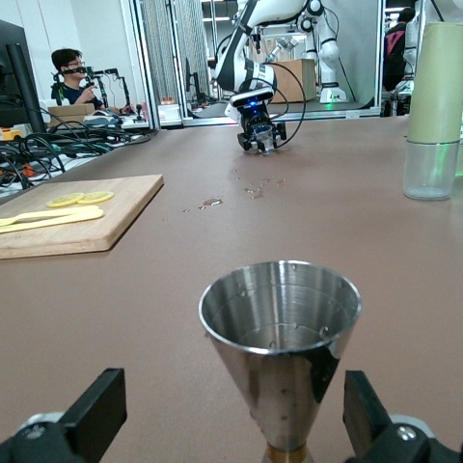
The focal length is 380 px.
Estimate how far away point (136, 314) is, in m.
0.32
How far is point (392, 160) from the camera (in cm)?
83.9
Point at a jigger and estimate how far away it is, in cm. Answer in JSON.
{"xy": [279, 318], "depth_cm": 13.1}
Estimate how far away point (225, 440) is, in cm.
19.9
